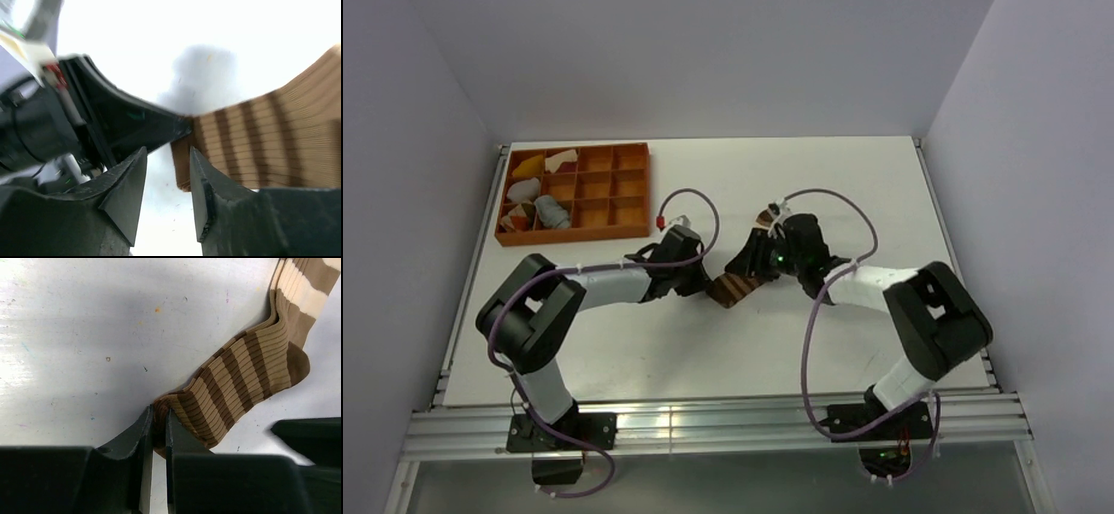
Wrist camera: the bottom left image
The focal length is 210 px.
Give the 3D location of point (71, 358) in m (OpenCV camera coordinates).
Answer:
(-0.055, -0.016, 0.117)

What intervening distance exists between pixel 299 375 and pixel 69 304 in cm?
20.8

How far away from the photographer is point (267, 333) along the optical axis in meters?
0.169

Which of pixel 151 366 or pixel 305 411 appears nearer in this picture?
pixel 151 366

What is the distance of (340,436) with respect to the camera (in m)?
0.122

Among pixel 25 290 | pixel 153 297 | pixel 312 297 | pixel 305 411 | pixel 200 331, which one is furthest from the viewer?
pixel 305 411

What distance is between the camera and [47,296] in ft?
0.336

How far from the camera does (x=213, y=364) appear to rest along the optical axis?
16.2 centimetres

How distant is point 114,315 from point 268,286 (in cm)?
12.9

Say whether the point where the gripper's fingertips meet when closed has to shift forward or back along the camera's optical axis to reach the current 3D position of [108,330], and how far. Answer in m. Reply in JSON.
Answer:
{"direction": "back", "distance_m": 0.028}

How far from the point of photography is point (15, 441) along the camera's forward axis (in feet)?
0.383

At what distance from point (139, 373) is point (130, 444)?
6.6 cm

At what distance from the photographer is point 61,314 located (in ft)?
0.353

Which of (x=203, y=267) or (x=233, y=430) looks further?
(x=233, y=430)

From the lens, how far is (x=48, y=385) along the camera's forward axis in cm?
11.6

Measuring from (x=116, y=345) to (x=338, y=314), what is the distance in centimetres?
25.2

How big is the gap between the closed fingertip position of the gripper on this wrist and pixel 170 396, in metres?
0.013

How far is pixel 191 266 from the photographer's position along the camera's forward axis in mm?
132

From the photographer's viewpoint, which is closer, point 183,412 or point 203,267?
point 203,267

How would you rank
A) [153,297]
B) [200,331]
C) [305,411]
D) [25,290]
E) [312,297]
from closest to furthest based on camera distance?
[25,290]
[153,297]
[200,331]
[312,297]
[305,411]

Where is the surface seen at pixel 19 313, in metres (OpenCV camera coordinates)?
(-0.072, -0.036, 0.099)

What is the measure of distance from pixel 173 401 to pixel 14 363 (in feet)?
0.320

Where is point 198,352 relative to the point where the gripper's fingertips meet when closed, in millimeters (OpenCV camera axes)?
(27, -44, 8)

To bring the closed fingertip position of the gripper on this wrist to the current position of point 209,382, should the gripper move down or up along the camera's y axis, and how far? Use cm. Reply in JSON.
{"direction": "up", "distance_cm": 2.1}

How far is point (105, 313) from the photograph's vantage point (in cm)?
11.8

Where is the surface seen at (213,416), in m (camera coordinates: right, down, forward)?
(0.037, 0.024, 0.173)

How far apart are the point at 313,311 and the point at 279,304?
0.062 metres
